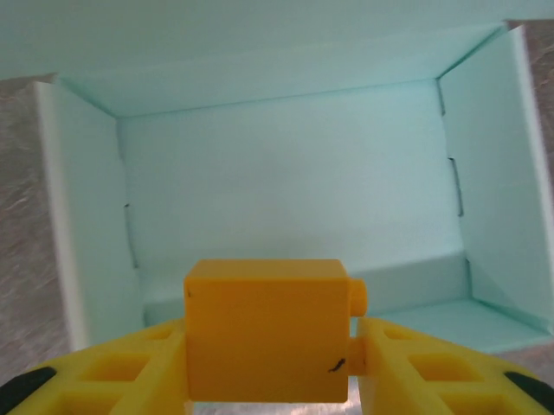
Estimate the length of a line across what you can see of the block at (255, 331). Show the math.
Actual size ≈ 3.8 cm
Opposite edges: (186, 331), (349, 331)
Apparent size = 349 - 186 = 163 px
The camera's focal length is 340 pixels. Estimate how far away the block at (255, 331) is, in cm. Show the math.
Depth = focal length × actual size / apparent size = 340 × 3.8 / 163 = 7.9 cm
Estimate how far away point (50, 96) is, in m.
0.101
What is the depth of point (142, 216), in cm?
14.2
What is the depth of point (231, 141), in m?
0.146
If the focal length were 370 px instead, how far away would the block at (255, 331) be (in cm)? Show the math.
Depth = focal length × actual size / apparent size = 370 × 3.8 / 163 = 8.6 cm
